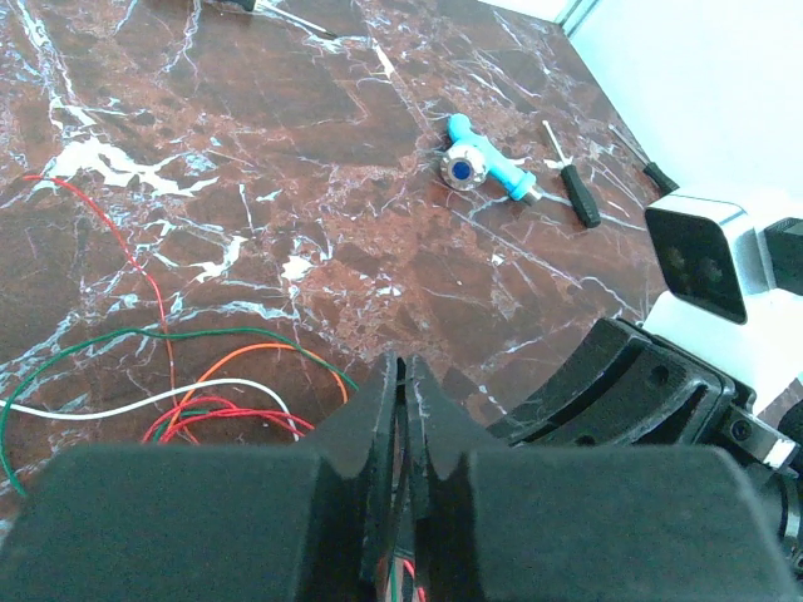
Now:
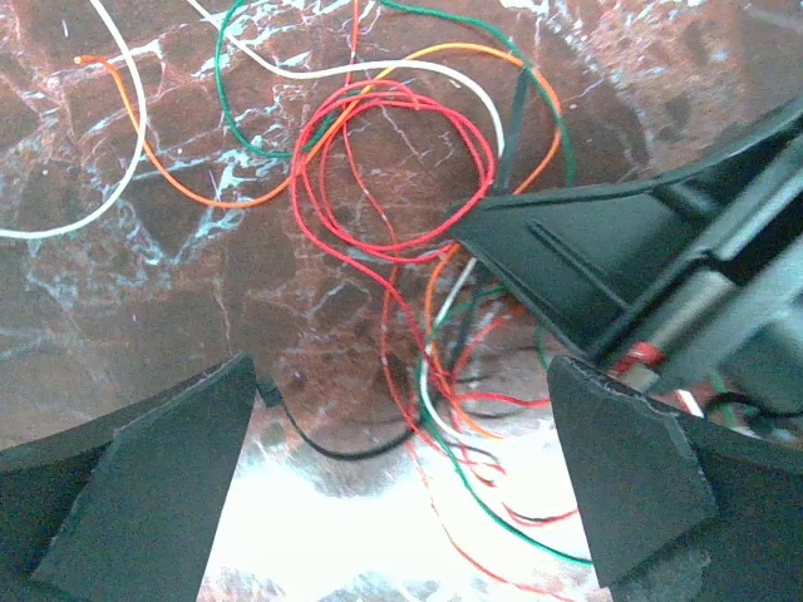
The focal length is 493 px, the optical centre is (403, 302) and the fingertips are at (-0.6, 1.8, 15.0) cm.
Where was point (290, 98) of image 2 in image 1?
[72, 444]
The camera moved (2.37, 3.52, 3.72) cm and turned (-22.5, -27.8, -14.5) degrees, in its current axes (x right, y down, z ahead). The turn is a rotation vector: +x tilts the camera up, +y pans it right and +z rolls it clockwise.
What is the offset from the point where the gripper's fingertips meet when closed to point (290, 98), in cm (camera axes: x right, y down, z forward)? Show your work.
In image 1: (72, 444)
Lens distortion: small
Corrected for the turn = (72, 444) rotated by (22.5, 27.8, 14.5) degrees = (354, 193)
Parallax in y = 193 - 98 = 95 px
Pixels from centre = 193 - 302 = -109 px
Depth = (focal length · move down - pixels from centre · move ahead) / parallax = (493 · 3.52 - (-109) · 3.72) / 95 = (1735.36 - (-405.48)) / 95 = 2140.84 / 95 = 22.5 cm
Right of the camera = (x - centre x) · depth / focal length = (290 - 403) · 22.5 / 493 = -5.2 cm
Down from the camera = (y - centre y) · depth / focal length = (98 - 302) · 22.5 / 493 = -9.3 cm
Offset = (right, down, depth) - fingertips = (-5.2, -9.3, 22.5) - (-0.6, 1.8, 15.0) = (-4.6, -11.1, 7.5) cm
Is that point where the fingertips would close? no
